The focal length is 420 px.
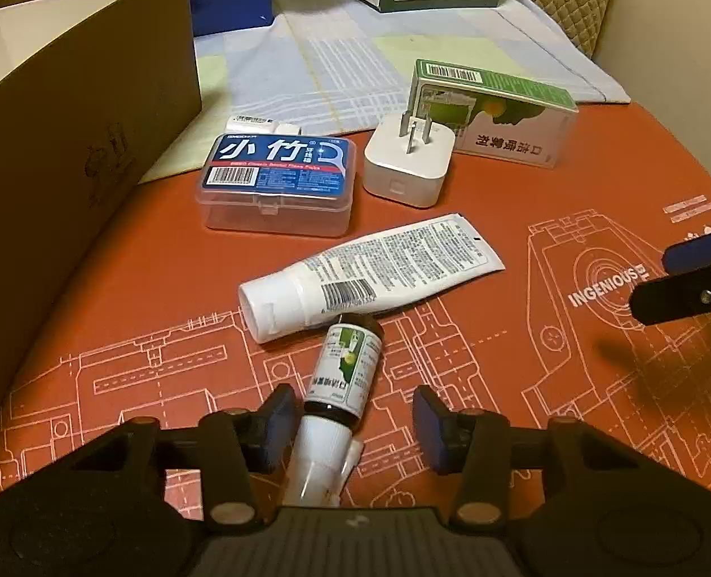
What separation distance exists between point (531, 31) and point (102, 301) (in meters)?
0.556

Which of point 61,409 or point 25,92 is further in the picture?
point 61,409

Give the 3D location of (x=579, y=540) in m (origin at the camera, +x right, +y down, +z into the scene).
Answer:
(0.034, 0.038, 0.048)

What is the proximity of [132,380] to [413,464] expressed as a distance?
0.133 metres

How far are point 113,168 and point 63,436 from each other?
0.492 ft

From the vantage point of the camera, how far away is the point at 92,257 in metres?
0.209

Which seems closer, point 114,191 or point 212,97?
point 114,191

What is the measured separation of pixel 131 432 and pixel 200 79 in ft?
1.043

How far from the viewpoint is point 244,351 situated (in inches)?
7.42

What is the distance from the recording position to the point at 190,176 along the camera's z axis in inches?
9.82

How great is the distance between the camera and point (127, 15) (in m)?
0.164

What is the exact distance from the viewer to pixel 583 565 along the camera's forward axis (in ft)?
0.141

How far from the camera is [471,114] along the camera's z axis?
25.4 cm

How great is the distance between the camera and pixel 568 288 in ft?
0.733

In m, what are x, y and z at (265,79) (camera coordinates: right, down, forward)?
(-0.074, -0.172, 0.309)

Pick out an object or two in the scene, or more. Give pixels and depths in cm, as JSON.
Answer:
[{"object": "white tube", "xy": [367, 277], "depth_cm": 19.7}, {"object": "orange mat", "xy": [593, 384], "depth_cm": 19.0}, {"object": "floss case", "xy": [277, 181], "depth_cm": 20.9}, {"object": "spray bottle", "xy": [346, 370], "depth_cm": 16.0}, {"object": "brown box", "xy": [57, 119], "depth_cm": 15.1}]

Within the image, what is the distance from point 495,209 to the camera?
9.98 inches

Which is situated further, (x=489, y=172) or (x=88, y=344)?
(x=489, y=172)
